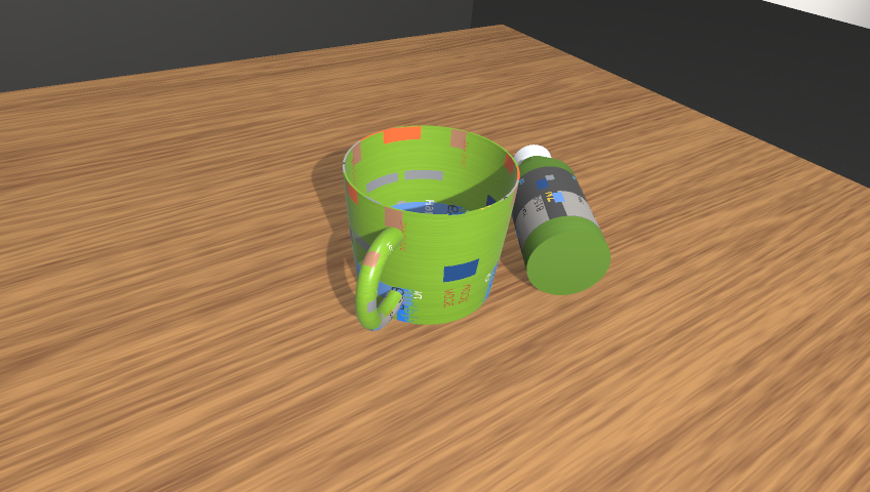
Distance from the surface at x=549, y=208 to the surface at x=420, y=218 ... 10 cm
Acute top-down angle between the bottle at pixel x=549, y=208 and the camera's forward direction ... 5 deg
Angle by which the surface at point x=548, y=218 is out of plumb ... 58 deg
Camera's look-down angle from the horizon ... 38 deg
